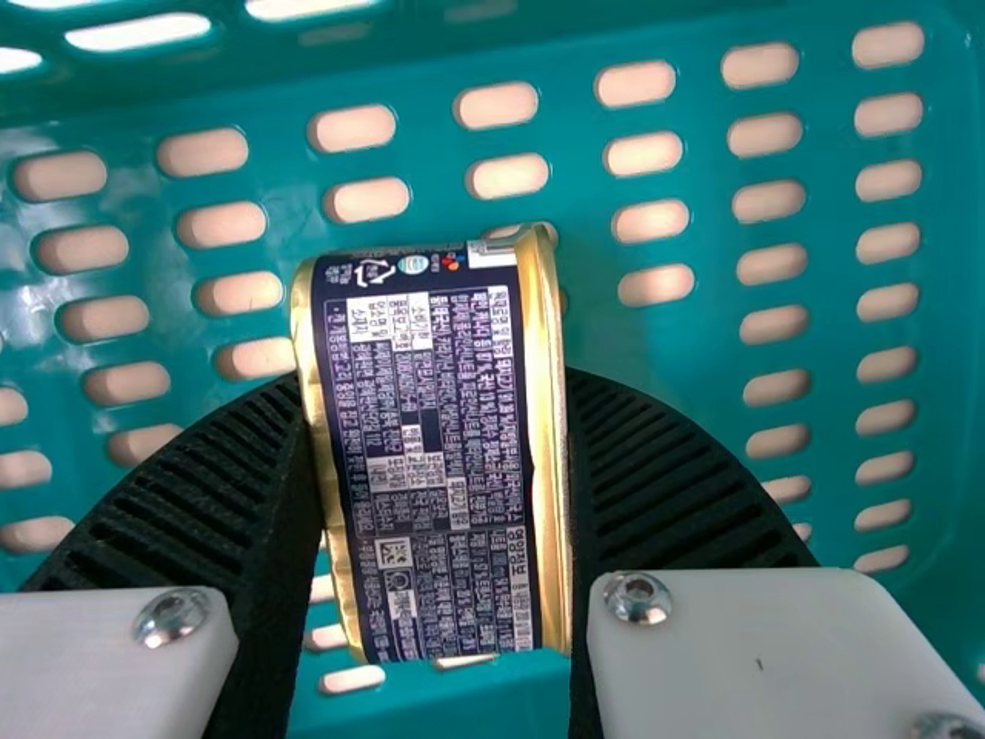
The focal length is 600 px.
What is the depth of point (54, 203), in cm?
14.4
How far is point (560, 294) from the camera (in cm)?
16.4
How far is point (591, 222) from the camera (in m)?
0.159
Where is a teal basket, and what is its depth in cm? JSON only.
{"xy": [750, 170], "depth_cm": 16.1}
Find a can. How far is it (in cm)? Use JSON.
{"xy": [428, 353], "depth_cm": 11.0}
